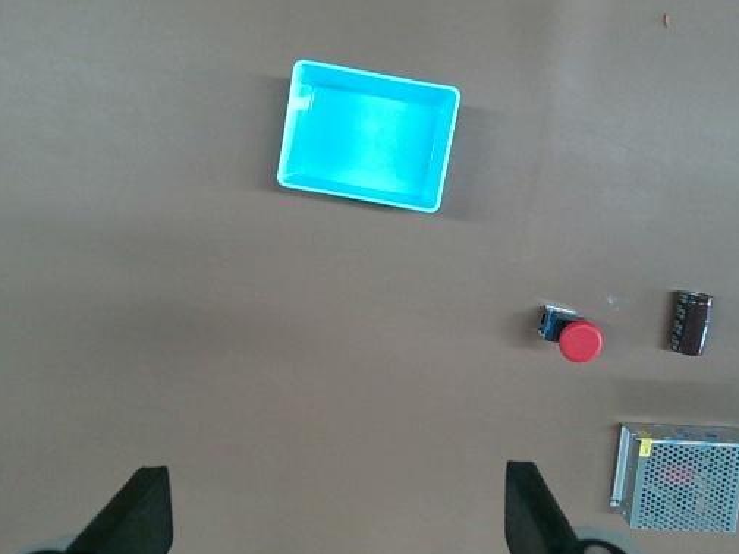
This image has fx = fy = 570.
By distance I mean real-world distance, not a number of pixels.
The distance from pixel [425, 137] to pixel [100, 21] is 13.0 inches.
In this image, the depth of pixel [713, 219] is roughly 22.1 inches.
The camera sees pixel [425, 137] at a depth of 21.7 inches.
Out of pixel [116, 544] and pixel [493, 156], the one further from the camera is pixel [493, 156].
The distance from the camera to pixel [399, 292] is 22.8 inches.
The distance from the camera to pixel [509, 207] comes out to 22.2 inches.
